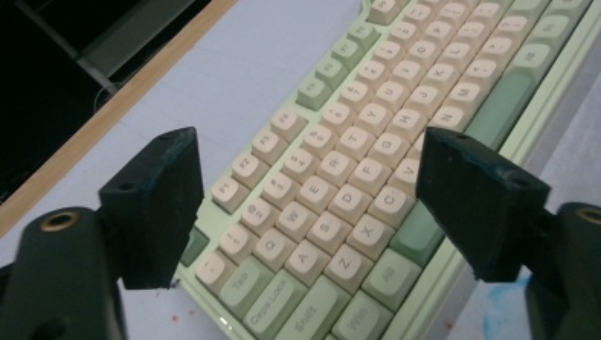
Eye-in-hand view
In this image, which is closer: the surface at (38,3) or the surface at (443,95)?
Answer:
surface at (443,95)
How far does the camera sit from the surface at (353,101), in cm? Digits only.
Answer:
20.2
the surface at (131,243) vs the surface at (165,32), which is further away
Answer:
surface at (165,32)
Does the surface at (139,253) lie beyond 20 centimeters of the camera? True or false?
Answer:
False.
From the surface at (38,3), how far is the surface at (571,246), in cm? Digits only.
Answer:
165.7
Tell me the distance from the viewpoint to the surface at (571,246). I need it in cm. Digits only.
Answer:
6.3
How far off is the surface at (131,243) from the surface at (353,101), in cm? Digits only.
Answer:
15.8
